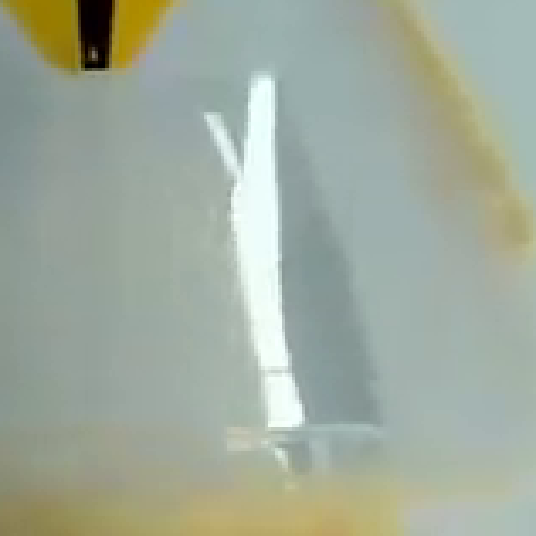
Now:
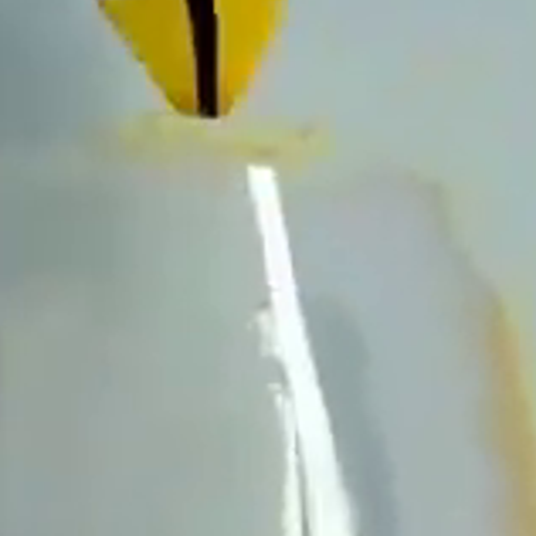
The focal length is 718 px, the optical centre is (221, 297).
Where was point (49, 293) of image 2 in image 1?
[3, 112]
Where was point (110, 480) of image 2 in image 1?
[54, 239]
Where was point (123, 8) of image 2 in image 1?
moved
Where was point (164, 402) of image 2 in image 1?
[109, 180]
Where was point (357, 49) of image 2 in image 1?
out of view
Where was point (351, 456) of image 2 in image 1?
[297, 219]
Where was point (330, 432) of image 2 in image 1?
[274, 201]
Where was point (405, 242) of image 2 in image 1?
[336, 73]
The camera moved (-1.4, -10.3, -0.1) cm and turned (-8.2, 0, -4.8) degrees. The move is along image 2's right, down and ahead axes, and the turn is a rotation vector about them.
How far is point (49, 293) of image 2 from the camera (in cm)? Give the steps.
Same point in image 1: (3, 112)
Lens distortion: too large to triangulate
Depth by eye ≈ 22.7 cm
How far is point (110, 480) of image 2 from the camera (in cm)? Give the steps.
Same point in image 1: (54, 239)
Lens distortion: too large to triangulate
Depth by eye ≈ 20.2 cm
